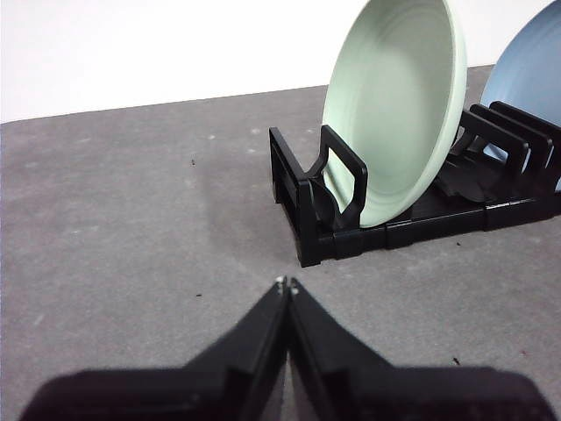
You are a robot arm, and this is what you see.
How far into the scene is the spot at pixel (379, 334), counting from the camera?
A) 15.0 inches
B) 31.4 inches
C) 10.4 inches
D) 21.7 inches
C) 10.4 inches
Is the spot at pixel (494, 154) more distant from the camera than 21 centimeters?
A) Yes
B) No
A) Yes
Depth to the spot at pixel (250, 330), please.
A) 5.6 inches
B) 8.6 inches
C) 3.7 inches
C) 3.7 inches
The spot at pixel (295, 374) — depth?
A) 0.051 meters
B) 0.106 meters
B) 0.106 meters
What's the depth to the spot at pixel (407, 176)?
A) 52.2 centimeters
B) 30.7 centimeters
B) 30.7 centimeters
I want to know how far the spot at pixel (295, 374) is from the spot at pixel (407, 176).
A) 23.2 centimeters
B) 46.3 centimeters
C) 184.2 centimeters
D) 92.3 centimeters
A) 23.2 centimeters
